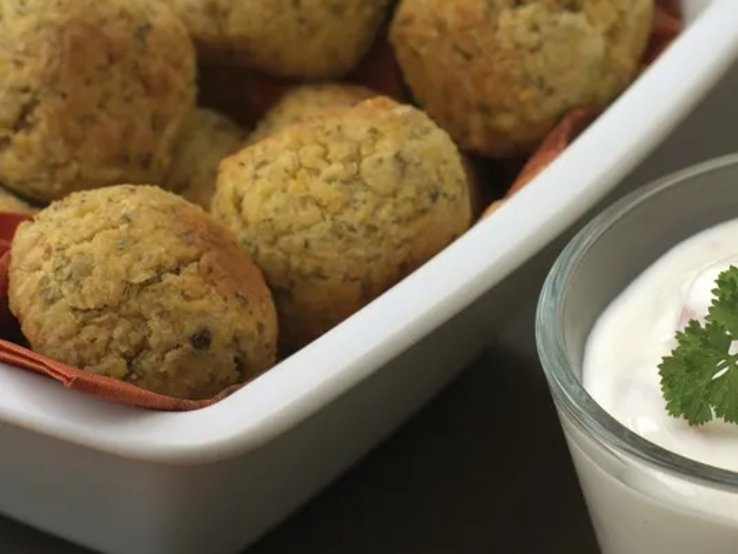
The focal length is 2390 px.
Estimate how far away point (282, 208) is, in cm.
37.3
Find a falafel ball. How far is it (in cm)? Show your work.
Location: (141, 291)
Edge pixels: (14, 244), (276, 343)
Apparent span = √((276 − 14)² + (343 − 244)²) = 280 px
Real span ≈ 4.1 cm
Depth = focal length × real span ÷ apparent span = 2390 × 4.1 ÷ 280 = 35.0 cm
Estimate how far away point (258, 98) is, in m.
0.440
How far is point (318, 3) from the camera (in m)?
0.419
